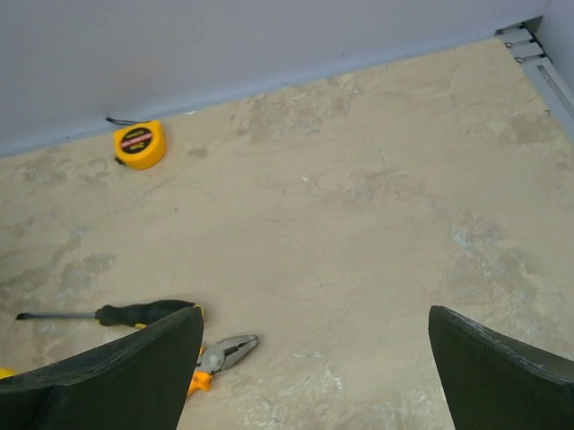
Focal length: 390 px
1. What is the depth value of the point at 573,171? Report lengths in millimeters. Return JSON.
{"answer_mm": 376}
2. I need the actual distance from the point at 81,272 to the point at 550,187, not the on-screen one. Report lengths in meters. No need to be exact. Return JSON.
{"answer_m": 0.49}
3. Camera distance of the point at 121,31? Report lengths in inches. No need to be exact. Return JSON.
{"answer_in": 17}
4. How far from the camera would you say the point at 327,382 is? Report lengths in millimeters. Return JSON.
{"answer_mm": 327}
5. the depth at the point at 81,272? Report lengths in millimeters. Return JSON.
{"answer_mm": 424}
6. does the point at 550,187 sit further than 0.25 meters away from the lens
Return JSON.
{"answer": true}
